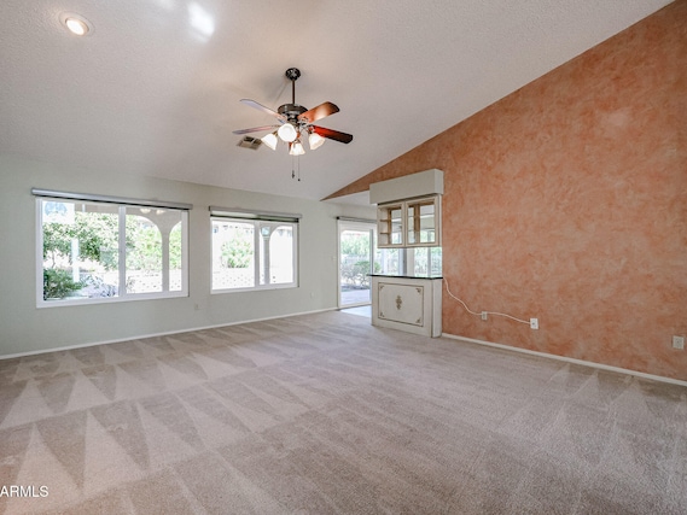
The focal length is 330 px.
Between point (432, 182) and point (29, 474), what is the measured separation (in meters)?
4.87

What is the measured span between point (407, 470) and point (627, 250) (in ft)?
10.6

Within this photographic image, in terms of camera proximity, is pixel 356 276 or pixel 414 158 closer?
pixel 414 158

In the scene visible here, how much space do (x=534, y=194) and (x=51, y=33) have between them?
16.2ft

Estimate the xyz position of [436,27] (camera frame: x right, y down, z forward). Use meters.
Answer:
(0.87, -2.15, 3.07)

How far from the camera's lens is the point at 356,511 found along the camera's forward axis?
157 centimetres

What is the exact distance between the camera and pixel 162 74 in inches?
125

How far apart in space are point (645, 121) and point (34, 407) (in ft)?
20.0

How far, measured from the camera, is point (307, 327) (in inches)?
219

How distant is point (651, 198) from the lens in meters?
3.22

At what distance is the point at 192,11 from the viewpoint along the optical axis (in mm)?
2571

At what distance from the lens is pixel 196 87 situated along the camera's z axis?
3.41m

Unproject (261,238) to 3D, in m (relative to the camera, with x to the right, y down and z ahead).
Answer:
(-1.57, -0.37, 6.34)

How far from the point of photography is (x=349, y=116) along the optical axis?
14.1 ft

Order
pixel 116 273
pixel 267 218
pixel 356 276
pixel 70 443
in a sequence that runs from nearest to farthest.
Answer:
1. pixel 70 443
2. pixel 116 273
3. pixel 267 218
4. pixel 356 276

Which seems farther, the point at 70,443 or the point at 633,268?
the point at 633,268

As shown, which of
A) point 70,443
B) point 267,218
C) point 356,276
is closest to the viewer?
point 70,443

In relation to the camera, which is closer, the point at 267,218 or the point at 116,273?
the point at 116,273

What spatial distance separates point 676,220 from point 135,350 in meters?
6.19

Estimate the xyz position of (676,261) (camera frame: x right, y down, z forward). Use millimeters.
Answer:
(3157, 33, 3095)

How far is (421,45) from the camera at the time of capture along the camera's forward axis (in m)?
3.26

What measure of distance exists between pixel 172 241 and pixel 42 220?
153 centimetres

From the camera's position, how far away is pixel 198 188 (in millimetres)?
5507
